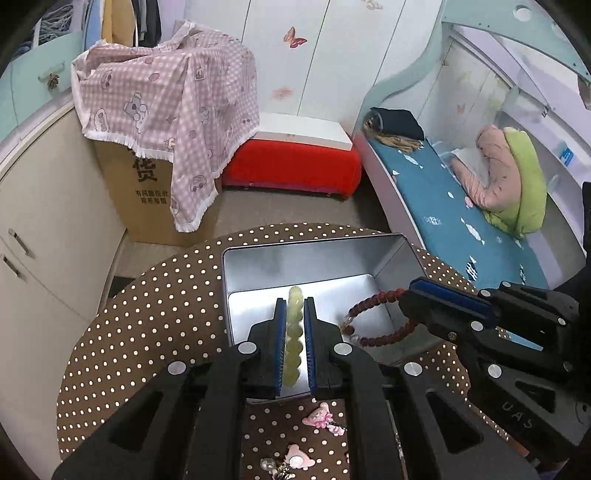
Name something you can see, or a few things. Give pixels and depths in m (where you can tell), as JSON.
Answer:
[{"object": "pale yellow bead bracelet", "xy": [294, 334]}, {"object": "open silver tin box", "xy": [318, 255], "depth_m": 0.166}, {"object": "small pearl trinket", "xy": [272, 466]}, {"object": "round brown polka-dot table", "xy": [155, 318], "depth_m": 0.161}, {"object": "dark red bead bracelet", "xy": [373, 318]}]

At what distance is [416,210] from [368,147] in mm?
547

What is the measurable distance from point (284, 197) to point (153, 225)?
2.491 feet

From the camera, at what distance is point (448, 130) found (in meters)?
1.265

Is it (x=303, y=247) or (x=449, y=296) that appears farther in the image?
(x=303, y=247)

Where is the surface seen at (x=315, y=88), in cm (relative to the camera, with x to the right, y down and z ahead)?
(11.3, -93.3, 110.5)

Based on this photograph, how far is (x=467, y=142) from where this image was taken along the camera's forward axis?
1.321 metres

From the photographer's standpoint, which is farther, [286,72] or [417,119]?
[417,119]

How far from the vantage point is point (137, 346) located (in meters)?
0.142

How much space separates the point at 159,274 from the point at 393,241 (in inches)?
8.26

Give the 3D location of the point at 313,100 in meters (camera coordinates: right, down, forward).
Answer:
(0.100, -0.882, 1.173)

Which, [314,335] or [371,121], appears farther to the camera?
[371,121]

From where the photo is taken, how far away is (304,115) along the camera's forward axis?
1251 mm

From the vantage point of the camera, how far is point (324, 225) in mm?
259

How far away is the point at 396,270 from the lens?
0.614 feet

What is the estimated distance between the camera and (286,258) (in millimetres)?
159

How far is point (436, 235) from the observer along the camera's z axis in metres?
0.751

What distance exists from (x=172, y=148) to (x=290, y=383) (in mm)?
645
